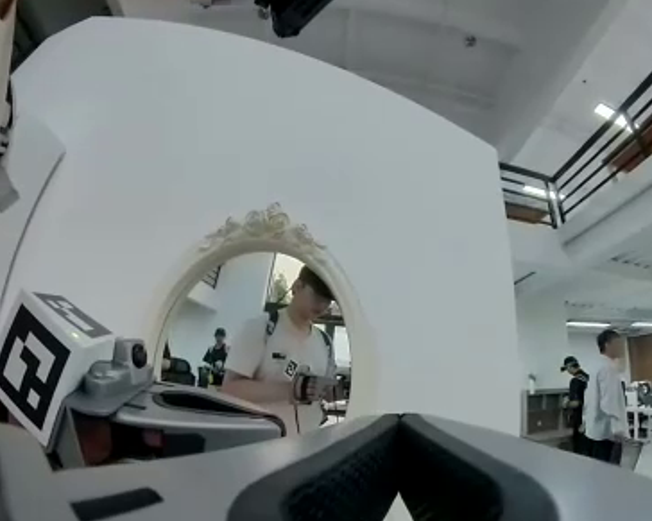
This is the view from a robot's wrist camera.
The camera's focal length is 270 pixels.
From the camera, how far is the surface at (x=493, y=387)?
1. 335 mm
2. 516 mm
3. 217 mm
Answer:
2
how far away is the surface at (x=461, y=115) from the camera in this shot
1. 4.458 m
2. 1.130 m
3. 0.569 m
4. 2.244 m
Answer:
1
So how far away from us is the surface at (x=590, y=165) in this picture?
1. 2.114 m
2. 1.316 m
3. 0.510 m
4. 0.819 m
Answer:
1
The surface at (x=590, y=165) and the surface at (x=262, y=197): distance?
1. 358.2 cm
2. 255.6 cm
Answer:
1
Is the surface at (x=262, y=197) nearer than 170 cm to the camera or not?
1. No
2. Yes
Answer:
2
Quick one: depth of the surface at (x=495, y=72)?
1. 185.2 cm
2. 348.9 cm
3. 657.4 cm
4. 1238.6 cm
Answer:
2
